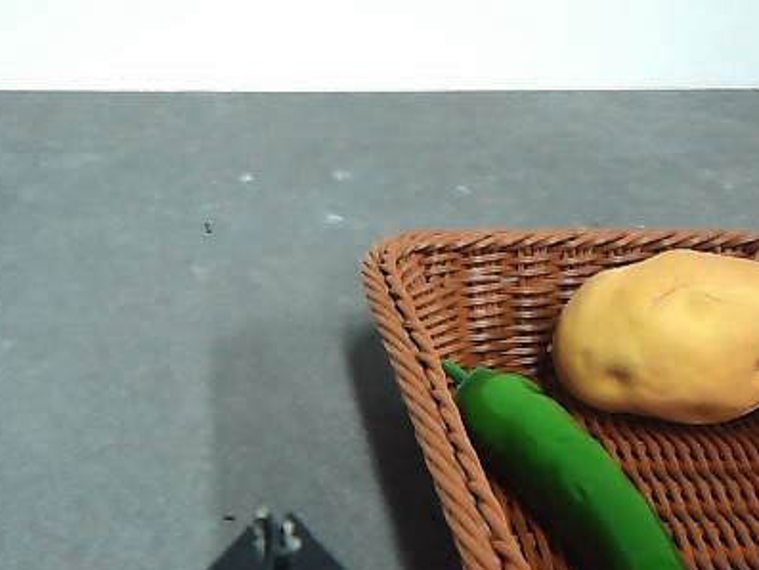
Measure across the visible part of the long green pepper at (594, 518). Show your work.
Physical size ~ 3.1 cm
Opposite edges: (556, 542), (640, 492)
Apparent size = sqrt((640 - 556)**2 + (542 - 492)**2) = 98 px
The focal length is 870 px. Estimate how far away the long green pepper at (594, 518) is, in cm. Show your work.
Distance from the camera = focal length * physical size / apparent size = 870 * 3.1 / 98 = 27.5 cm
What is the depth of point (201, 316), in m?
0.424
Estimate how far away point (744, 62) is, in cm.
79.3
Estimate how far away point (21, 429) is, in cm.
34.2
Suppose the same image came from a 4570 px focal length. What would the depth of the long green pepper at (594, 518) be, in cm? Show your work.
Distance from the camera = focal length * physical size / apparent size = 4570 * 3.1 / 98 = 144.6 cm
